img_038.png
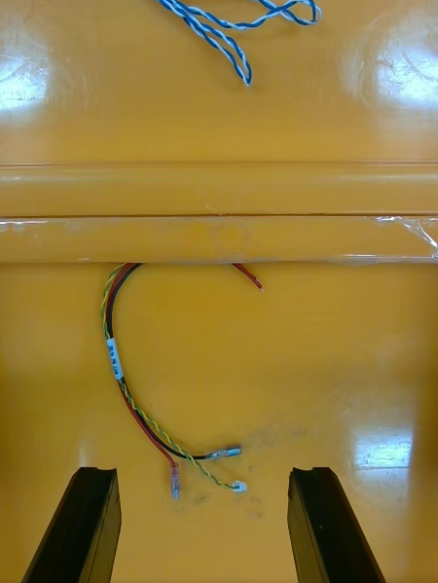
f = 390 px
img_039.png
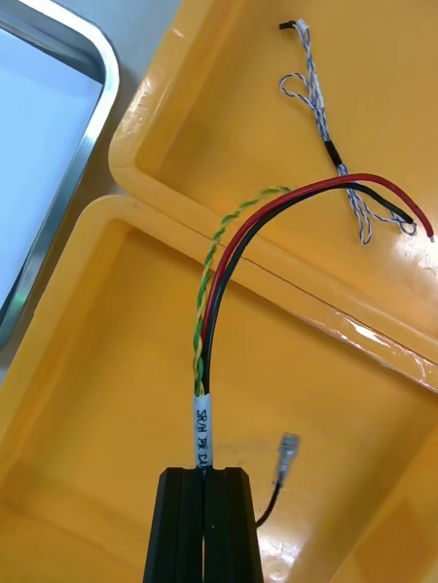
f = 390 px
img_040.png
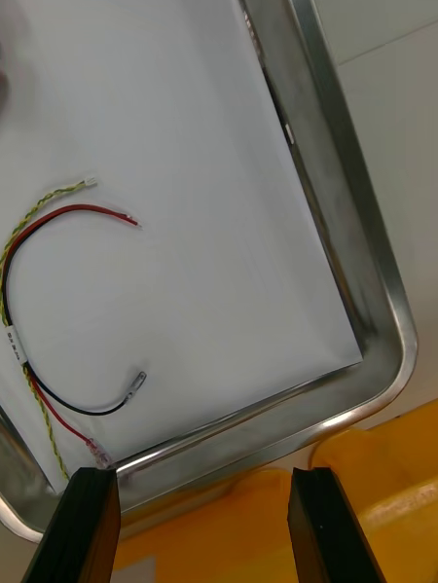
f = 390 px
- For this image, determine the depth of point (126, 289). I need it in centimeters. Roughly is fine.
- About 21 centimeters
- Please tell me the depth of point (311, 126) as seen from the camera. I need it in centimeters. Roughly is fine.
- About 19 centimeters
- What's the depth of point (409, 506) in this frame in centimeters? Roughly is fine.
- About 20 centimeters
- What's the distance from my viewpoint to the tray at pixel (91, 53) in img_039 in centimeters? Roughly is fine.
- About 26 centimeters
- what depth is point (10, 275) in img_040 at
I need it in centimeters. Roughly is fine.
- About 20 centimeters
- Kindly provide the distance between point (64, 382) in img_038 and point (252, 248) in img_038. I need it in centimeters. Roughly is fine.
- About 14 centimeters
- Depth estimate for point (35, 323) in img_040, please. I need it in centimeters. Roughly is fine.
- About 21 centimeters
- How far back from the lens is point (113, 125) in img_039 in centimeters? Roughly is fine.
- About 28 centimeters
